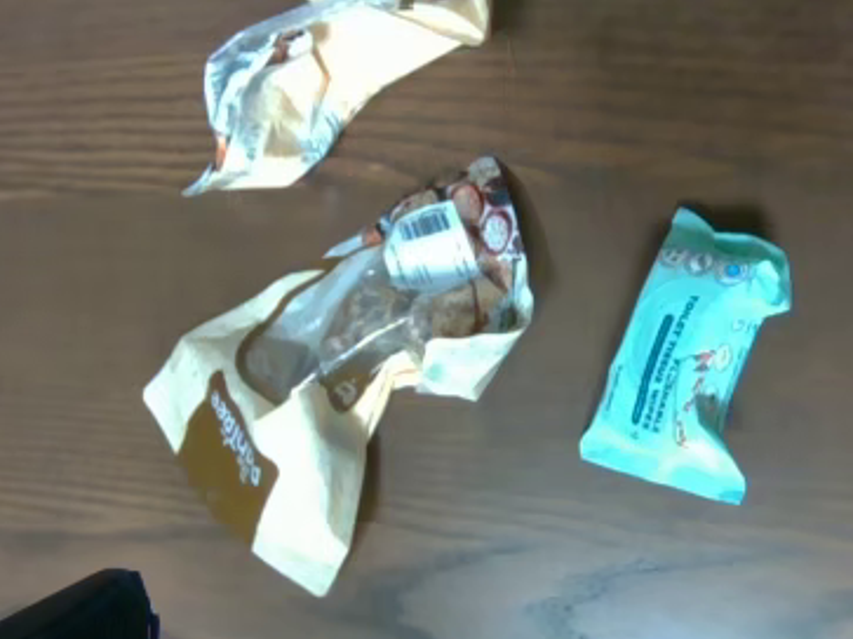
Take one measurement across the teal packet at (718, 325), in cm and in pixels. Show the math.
Real size: about 11.3 cm
Endpoints: (656, 483), (753, 239)
Size in the image = sqrt((753 - 656)^2 + (483 - 239)^2) = 263 px
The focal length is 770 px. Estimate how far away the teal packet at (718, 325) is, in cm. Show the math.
Distance from the camera = focal length * real size / size in the image = 770 * 11.3 / 263 = 33.1 cm
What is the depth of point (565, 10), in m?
0.391
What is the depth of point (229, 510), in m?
0.370
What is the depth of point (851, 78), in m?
0.363
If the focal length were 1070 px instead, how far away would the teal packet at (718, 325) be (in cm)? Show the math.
Distance from the camera = focal length * real size / size in the image = 1070 * 11.3 / 263 = 46.0 cm
